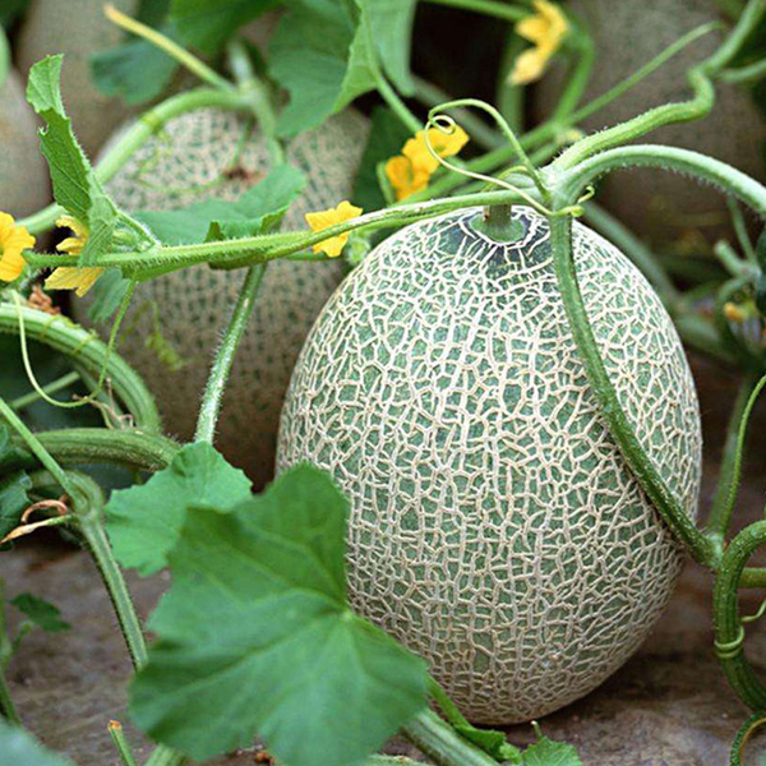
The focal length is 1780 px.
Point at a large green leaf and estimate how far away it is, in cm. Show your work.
Position in the image: (229, 213)
Edges: (155, 234), (301, 189)
Span in the image = √((301 - 155)² + (234 - 189)²) = 153 px
Physical span ≈ 6.1 cm
Depth = focal length · physical span / span in the image = 1780 · 6.1 / 153 = 71.0 cm
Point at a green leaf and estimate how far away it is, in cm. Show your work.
Position in the image: (70, 160)
Edges: (37, 63), (101, 249)
Span in the image = √((101 - 37)² + (249 - 63)²) = 197 px
Physical span ≈ 6.6 cm
Depth = focal length · physical span / span in the image = 1780 · 6.6 / 197 = 59.6 cm
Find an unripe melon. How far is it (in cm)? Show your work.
Position in the image: (495, 456)
Edges: (442, 218), (553, 709)
Span in the image = √((553 - 442)² + (709 - 218)²) = 503 px
Physical span ≈ 17.9 cm
Depth = focal length · physical span / span in the image = 1780 · 17.9 / 503 = 63.3 cm
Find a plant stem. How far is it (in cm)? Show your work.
Position in the image: (613, 400)
Edges: (549, 218), (707, 566)
Span in the image = √((707 - 549)² + (566 - 218)²) = 382 px
Physical span ≈ 13.3 cm
Depth = focal length · physical span / span in the image = 1780 · 13.3 / 382 = 62.0 cm
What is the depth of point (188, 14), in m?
0.819
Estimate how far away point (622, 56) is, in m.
0.918
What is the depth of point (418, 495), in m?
0.625
